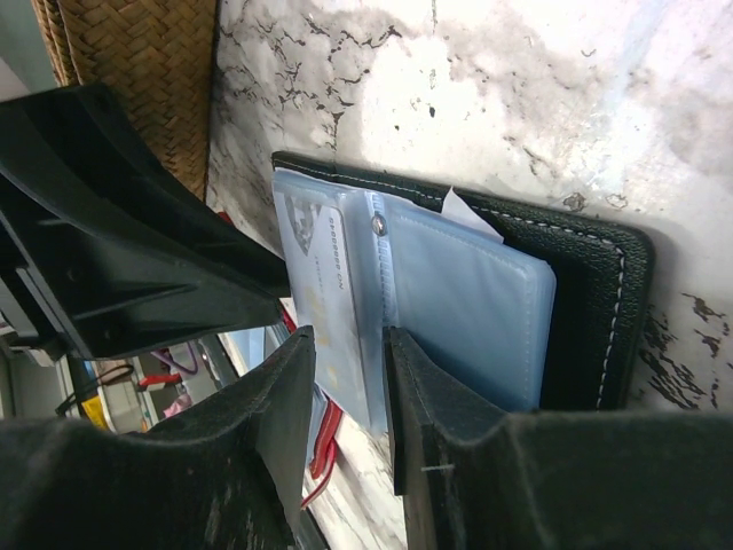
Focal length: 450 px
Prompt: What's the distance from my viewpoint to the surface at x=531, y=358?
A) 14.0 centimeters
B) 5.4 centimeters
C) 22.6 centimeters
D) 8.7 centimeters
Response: D

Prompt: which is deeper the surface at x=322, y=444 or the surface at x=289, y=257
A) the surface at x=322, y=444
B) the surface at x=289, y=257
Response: A

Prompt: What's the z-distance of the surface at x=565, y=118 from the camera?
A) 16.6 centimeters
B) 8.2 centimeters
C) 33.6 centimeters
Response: B

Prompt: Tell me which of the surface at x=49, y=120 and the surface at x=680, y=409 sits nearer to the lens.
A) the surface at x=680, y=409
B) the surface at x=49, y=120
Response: A

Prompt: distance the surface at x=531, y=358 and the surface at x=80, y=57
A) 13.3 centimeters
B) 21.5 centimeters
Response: B

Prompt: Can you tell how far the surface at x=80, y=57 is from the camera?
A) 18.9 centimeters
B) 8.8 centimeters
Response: A

